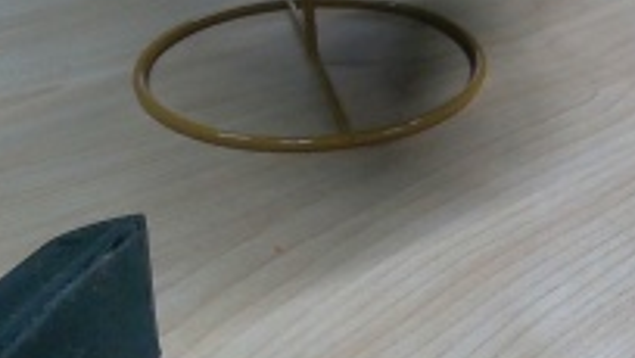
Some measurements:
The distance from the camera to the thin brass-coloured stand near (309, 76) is 309 millimetres.
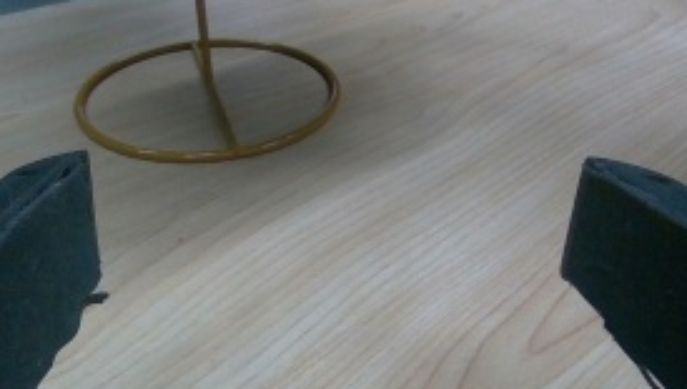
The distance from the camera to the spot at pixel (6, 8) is 1412 millimetres.
